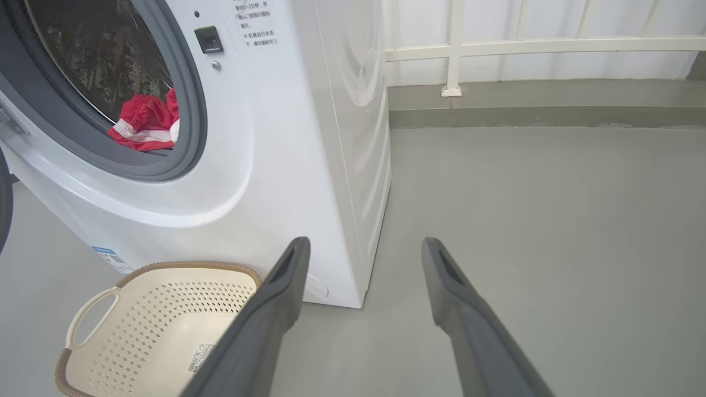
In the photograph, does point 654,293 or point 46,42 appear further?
point 654,293

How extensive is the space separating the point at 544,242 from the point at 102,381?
0.81 m

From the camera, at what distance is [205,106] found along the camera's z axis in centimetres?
30.6

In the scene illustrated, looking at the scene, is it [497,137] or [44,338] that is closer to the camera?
[44,338]

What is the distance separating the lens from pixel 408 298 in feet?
1.67

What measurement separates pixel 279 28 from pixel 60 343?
77.2 centimetres

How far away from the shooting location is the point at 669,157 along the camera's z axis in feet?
2.27

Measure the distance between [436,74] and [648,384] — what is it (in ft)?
3.27

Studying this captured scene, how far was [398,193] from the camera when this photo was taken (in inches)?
29.42

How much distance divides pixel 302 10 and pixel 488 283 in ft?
1.67

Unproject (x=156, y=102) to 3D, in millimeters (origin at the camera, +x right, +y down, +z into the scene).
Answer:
(-315, -153, 447)

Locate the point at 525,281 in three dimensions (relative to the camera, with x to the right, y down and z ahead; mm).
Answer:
(312, 151, 500)

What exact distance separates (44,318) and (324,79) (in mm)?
852

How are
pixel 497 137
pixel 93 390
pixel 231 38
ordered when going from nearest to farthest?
pixel 231 38
pixel 93 390
pixel 497 137

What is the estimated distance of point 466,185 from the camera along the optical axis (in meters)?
0.73

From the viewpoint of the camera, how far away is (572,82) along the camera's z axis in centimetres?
97.7

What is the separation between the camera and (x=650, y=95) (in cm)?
83.0

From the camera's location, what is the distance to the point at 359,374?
423 mm

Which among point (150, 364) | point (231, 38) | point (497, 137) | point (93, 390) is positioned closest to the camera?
point (231, 38)

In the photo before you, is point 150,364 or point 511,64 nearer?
point 150,364

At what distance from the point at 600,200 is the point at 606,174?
0.386ft

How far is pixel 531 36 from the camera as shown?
0.90 m

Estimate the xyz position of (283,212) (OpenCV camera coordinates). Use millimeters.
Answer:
(-89, 19, 360)
